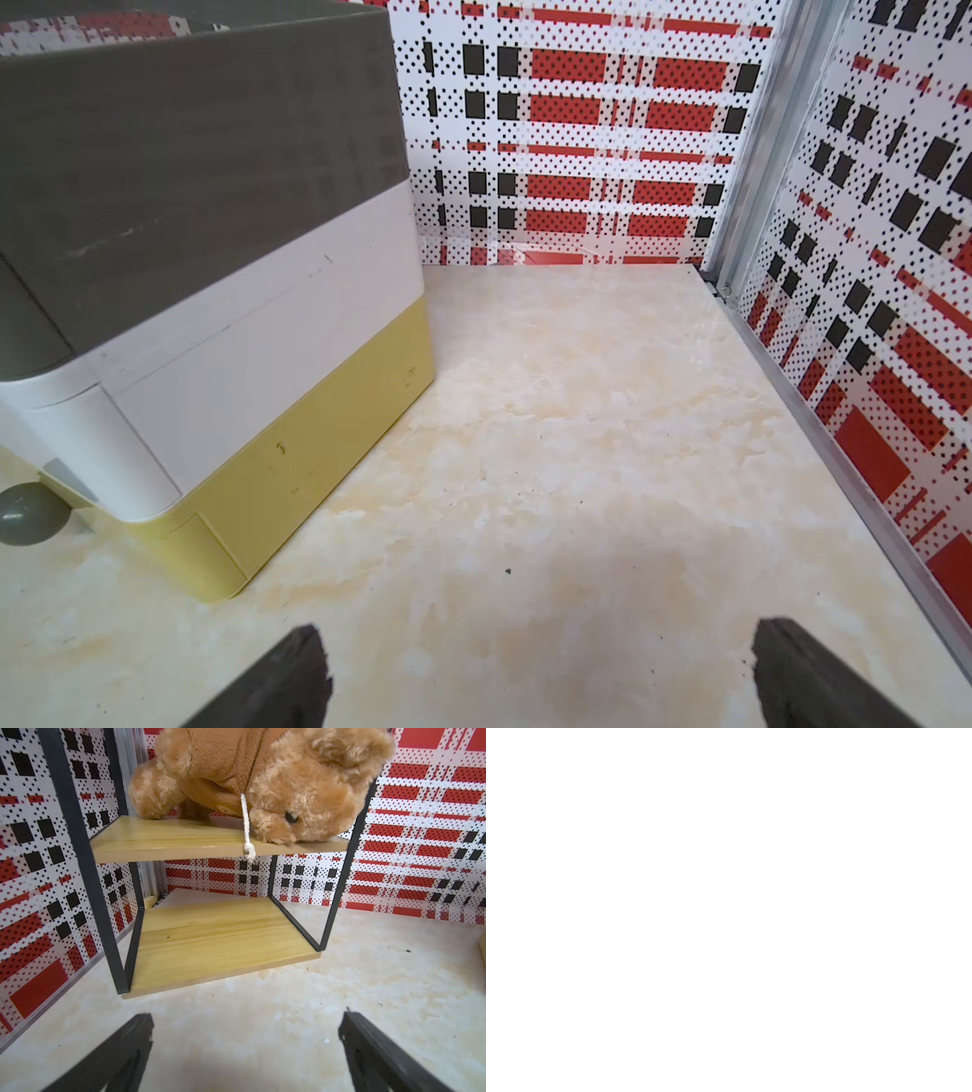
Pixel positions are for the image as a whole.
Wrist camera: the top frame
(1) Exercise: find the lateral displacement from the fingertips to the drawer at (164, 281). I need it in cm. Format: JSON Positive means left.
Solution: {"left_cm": 13.4}
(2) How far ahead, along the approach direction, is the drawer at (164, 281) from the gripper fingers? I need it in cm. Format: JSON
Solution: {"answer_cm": 9.7}
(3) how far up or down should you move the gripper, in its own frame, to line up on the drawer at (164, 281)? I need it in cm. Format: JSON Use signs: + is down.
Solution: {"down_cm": -5.1}
